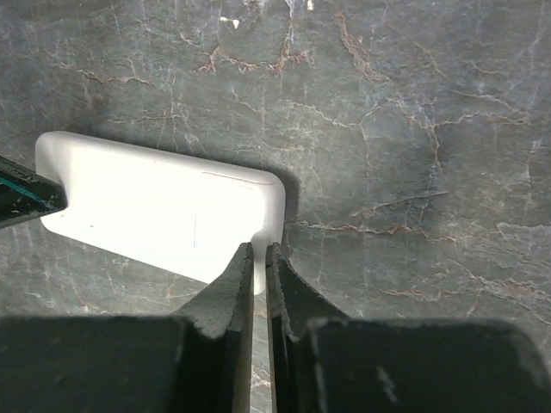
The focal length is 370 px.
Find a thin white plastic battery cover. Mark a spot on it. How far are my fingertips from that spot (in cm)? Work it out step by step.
Where the fingertips would meet: pixel (260, 249), depth ≈ 15.0 cm
Thin white plastic battery cover: pixel (168, 208), depth ≈ 16.3 cm
Ahead = object depth - fingertip depth = 16.3 - 15.0 = 1.3 cm
Right of the fingertips ≈ -4.0 cm
Down from the fingertips ≈ -1.6 cm
Distance = sqrt(ahead^2 + right^2 + down^2) = sqrt(1.3^2 + (-4.0)^2 + (-1.6)^2) = 4.5 cm
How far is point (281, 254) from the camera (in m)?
0.130
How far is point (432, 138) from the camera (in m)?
0.132
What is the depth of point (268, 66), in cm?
14.9
